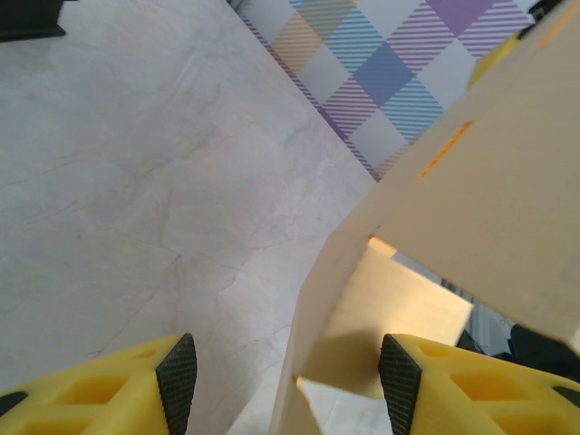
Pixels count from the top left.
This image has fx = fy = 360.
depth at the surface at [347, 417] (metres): 0.315
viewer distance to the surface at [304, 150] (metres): 0.558
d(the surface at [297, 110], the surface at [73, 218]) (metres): 0.461
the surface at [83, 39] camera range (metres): 0.367
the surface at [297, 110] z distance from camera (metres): 0.633
